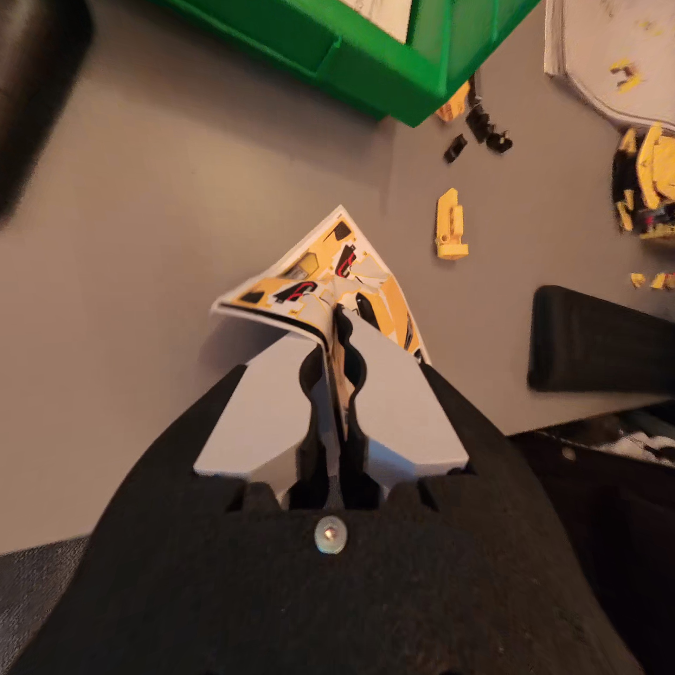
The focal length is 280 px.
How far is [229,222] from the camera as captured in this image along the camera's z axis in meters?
0.15

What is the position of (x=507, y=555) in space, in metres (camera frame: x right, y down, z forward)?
(0.028, 0.036, 0.047)

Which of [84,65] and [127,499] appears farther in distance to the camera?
[84,65]

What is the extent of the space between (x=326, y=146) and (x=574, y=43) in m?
0.33

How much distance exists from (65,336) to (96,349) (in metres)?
0.01

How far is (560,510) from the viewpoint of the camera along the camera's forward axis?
300 millimetres

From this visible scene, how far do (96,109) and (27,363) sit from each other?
4.44 inches

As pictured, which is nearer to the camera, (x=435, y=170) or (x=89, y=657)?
(x=89, y=657)

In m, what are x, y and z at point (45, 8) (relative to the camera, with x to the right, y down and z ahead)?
(-0.109, -0.123, 0.106)

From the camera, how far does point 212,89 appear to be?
5.70 inches

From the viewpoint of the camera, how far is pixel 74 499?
0.406 feet

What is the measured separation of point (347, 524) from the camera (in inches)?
2.04

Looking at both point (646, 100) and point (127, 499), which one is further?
point (646, 100)

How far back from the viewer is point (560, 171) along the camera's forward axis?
0.958 ft

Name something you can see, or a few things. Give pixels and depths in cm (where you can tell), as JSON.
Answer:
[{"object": "green bin", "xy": [368, 55], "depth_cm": 12.9}, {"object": "sticker sheet", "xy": [321, 281]}]

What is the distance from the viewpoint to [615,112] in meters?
0.33

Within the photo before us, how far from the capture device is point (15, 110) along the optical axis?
0.343 feet

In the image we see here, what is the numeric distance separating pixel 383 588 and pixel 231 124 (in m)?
0.20
